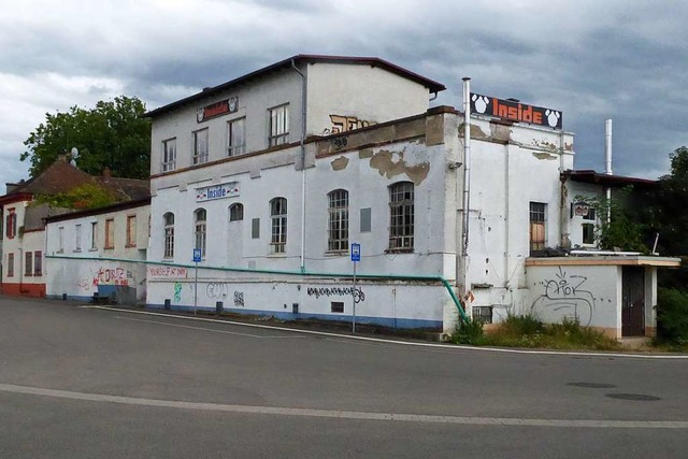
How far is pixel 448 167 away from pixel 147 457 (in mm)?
17567

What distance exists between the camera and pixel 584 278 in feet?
79.1

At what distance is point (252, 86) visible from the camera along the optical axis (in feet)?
105

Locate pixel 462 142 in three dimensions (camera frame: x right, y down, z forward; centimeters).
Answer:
(349, -256, 2436)

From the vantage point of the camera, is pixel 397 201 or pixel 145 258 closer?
pixel 397 201

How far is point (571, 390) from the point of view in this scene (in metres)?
12.8

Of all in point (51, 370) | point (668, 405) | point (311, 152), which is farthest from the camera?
point (311, 152)

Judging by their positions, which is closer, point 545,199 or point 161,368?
point 161,368

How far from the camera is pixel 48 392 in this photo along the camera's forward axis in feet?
38.2

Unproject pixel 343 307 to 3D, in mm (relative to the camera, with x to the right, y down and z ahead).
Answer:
(-17, 2523, 26688)

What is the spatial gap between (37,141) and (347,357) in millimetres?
65825

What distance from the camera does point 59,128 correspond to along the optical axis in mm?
74438

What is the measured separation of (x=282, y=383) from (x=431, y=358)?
5627 mm

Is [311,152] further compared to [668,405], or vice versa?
[311,152]

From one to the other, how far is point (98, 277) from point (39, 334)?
24.0 meters

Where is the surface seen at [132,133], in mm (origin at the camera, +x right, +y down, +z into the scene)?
(-19344, -8761, 76000)

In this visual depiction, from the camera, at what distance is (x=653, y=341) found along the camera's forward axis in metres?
24.2

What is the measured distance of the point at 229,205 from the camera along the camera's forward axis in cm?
3309

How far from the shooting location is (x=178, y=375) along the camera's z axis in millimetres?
13531

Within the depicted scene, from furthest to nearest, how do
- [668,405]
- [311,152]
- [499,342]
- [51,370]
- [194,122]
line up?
[194,122], [311,152], [499,342], [51,370], [668,405]

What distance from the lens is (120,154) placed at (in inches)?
2975

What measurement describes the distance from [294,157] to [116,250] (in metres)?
17.2

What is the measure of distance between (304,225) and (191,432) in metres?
20.5
